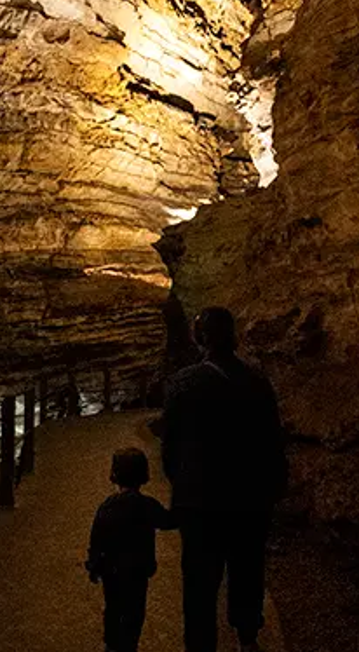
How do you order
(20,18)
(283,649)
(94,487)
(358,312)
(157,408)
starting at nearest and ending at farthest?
(283,649) < (358,312) < (94,487) < (20,18) < (157,408)

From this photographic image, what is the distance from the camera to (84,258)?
1650cm

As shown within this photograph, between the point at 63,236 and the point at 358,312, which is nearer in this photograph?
the point at 358,312

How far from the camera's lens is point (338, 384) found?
22.0 feet

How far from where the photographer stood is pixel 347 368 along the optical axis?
22.2 ft

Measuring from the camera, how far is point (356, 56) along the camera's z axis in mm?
6807

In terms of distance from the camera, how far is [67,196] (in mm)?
16037

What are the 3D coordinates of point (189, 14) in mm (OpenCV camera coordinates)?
(282, -7522, 16332)

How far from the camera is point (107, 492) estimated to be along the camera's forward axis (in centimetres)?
777

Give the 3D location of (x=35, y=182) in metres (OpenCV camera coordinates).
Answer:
(-3.25, -3.25, 15.67)

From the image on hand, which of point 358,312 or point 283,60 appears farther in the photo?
point 283,60

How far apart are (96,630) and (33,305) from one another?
1244cm

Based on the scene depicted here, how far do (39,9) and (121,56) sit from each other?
2264 mm

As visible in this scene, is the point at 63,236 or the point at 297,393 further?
the point at 63,236

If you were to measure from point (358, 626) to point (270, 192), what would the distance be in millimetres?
4745

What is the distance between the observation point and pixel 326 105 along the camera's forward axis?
22.7ft

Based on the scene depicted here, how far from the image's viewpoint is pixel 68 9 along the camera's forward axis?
14560 millimetres

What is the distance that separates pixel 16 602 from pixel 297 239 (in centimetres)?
438

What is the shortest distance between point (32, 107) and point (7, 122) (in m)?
0.66

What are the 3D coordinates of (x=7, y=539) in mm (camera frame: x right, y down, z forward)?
(-1396, 1673, 6051)

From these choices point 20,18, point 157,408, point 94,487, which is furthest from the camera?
point 157,408

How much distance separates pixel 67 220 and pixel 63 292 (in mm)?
1669

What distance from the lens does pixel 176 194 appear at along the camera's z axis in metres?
17.9
